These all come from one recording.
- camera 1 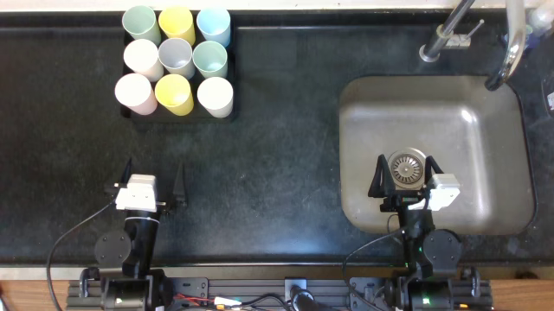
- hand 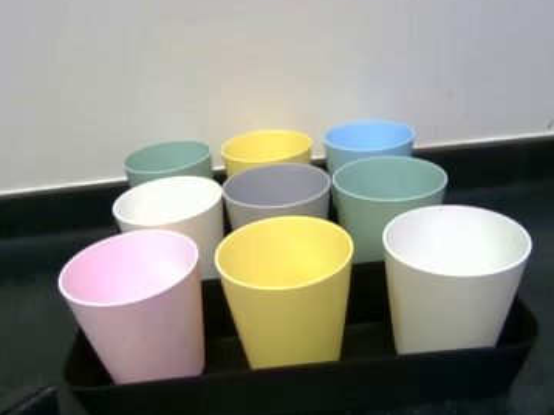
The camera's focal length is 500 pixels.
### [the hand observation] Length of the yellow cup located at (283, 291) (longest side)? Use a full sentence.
At its longest, the yellow cup located at (283, 291) measures roughly 8.9 cm.

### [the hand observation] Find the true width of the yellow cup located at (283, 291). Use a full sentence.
The yellow cup located at (283, 291) has a width of 6.3 cm.

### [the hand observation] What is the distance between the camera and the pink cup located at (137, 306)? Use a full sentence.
The distance from the camera to the pink cup located at (137, 306) comes out to 24.7 cm.

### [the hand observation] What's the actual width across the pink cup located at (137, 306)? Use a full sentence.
The breadth of the pink cup located at (137, 306) is about 6.8 cm.

